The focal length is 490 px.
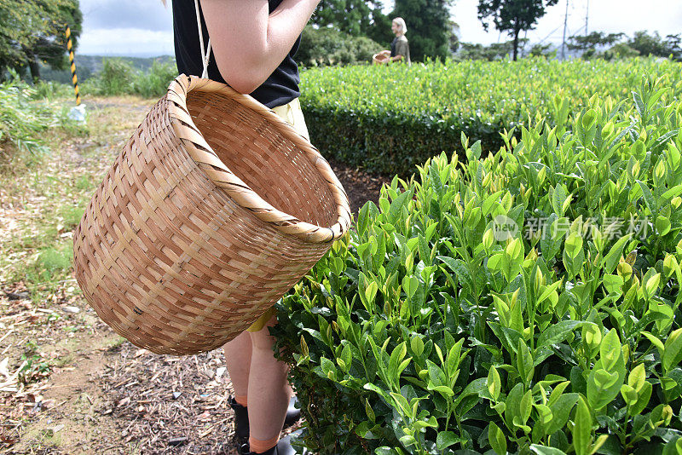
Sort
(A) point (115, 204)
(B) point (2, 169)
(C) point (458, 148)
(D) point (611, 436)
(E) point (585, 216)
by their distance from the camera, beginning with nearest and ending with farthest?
(D) point (611, 436), (A) point (115, 204), (E) point (585, 216), (C) point (458, 148), (B) point (2, 169)

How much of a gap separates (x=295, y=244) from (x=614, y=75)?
4.80 metres

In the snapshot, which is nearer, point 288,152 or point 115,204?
point 115,204

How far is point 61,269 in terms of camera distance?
156 inches

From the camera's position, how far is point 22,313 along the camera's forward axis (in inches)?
133

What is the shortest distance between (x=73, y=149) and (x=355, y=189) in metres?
4.36

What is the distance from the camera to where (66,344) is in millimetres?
3123

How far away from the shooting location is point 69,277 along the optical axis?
3.89m

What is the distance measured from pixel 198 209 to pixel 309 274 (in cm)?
54

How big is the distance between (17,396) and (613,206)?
2.95m

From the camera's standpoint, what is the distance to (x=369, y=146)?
18.0ft

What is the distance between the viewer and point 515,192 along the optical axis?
1.65m

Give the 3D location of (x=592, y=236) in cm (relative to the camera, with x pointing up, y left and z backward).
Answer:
(-2, -67, -131)

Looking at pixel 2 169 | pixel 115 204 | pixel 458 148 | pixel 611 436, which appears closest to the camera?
pixel 611 436

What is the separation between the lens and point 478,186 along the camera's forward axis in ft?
5.49

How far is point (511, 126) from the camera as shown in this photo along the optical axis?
12.9 feet

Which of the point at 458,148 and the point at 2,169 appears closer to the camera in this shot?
the point at 458,148

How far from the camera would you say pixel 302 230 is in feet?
3.44

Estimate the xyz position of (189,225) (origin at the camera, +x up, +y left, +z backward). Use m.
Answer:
(0.00, 0.33, -1.09)

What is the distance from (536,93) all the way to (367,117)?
1749 mm

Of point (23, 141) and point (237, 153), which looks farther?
point (23, 141)

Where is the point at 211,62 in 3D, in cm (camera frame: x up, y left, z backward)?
(56, 44, -168)

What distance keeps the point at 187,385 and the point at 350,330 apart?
193 centimetres
